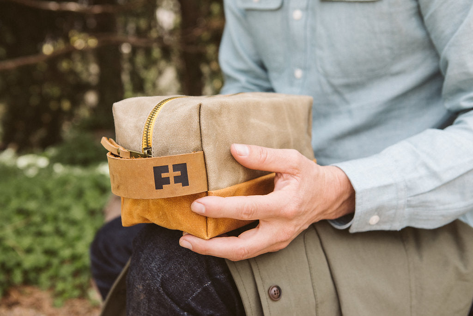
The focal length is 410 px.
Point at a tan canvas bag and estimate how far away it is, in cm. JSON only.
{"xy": [198, 153], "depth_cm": 39.8}
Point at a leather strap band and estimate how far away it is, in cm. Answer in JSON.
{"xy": [158, 176], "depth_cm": 39.1}
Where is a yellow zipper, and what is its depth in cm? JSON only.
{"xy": [151, 125], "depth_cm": 40.7}
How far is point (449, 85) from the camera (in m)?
0.489
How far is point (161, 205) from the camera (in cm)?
42.0
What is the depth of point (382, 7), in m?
0.513
